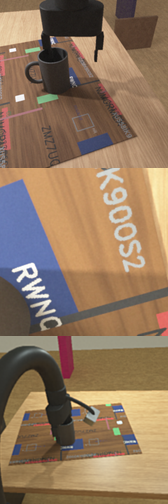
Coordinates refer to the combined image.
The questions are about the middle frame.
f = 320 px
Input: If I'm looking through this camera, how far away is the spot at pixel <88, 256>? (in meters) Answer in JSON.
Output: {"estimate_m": 0.169}
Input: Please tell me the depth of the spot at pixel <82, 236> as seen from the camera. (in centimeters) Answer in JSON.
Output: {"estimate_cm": 16.4}
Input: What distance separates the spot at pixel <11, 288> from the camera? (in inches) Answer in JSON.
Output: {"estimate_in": 6.8}
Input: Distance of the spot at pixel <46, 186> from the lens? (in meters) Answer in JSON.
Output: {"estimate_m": 0.152}
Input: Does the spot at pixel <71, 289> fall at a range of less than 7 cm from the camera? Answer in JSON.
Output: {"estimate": false}
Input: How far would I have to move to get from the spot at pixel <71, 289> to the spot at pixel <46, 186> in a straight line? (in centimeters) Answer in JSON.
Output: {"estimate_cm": 5.9}
